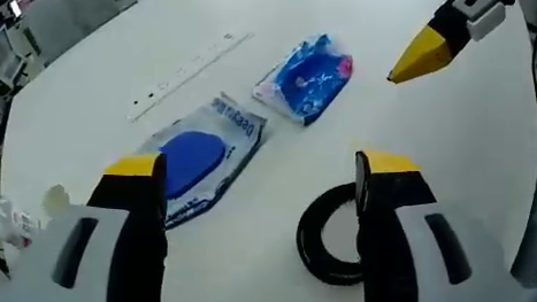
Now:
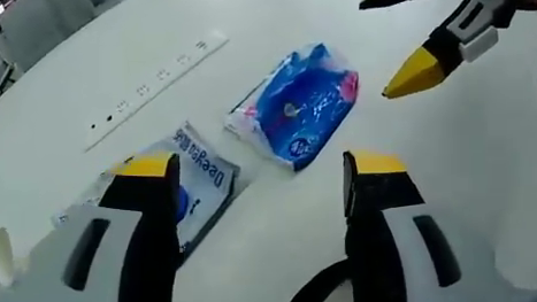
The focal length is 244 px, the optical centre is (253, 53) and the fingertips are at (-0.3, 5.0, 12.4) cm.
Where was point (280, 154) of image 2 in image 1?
[296, 111]
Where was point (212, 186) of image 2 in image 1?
[244, 136]
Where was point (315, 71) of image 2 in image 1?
[320, 56]
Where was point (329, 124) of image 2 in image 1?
[330, 92]
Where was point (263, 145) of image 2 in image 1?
[284, 105]
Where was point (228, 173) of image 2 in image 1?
[257, 125]
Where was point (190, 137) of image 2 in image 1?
[225, 102]
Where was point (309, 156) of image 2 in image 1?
[315, 114]
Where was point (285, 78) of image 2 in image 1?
[298, 59]
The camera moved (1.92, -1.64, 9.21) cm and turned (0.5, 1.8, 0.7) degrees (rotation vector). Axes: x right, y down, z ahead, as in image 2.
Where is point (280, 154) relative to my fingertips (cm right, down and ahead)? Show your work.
Match in image 1: (296, 111)
Lens distortion: too large to triangulate
Estimated depth ≈ 21.2 cm
Right of the camera ≈ 2.5 cm
Down from the camera ≈ 9.3 cm
From the fingertips = (right, down, depth) − fingertips = (2.5, 9.3, 21.2) − (-0.3, 5.0, 12.4) = (2.8, 4.3, 8.8) cm
Would closing now pinch that exact spot? no
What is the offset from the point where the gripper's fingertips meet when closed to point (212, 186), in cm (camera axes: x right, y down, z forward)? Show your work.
Match in image 1: (244, 136)
Lens distortion: too large to triangulate
Estimated depth ≈ 19.9 cm
Right of the camera ≈ -3.8 cm
Down from the camera ≈ 12.3 cm
From the fingertips = (right, down, depth) − fingertips = (-3.8, 12.3, 19.9) − (-0.3, 5.0, 12.4) = (-3.5, 7.3, 7.5) cm
Would closing now pinch that exact spot? no
